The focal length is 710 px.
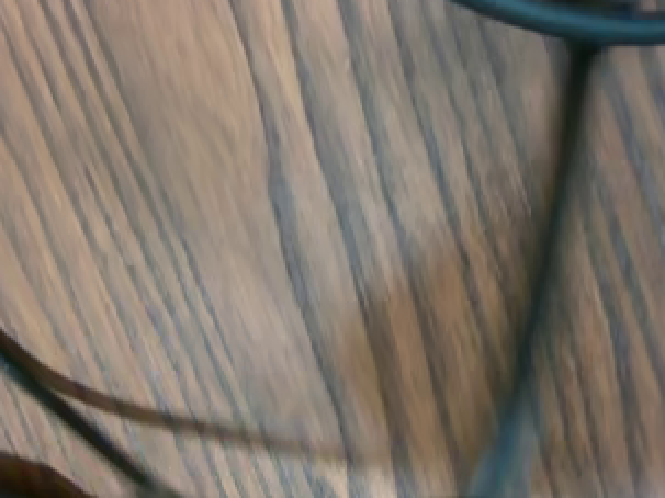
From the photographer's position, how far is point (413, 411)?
0.464ft

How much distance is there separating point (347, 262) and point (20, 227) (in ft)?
0.263

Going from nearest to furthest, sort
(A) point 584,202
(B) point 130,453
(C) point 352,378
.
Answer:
(A) point 584,202, (C) point 352,378, (B) point 130,453

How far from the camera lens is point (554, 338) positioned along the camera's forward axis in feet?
0.426

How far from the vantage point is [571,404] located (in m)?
0.131

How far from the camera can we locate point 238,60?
13.9 cm

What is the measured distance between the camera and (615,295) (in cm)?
12.5

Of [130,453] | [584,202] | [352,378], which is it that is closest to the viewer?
[584,202]

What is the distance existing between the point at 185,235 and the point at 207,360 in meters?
0.028

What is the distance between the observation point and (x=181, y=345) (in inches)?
6.16

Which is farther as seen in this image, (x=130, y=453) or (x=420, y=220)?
(x=130, y=453)

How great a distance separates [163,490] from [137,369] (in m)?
0.030

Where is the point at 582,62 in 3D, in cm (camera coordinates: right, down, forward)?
(4.1, -3.1, 12.0)

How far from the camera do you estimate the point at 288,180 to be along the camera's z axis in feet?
0.461

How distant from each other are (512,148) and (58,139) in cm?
9.7

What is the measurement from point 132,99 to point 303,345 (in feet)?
0.205

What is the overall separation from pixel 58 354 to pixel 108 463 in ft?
0.096

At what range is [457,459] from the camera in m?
0.140

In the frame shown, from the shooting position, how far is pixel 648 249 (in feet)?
0.400

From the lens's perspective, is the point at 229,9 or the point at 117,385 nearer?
the point at 229,9

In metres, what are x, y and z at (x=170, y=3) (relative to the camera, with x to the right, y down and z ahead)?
(-0.032, -0.049, 0.142)

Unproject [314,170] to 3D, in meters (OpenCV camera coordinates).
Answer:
(-0.003, -0.015, 0.139)

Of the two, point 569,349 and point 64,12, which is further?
point 64,12
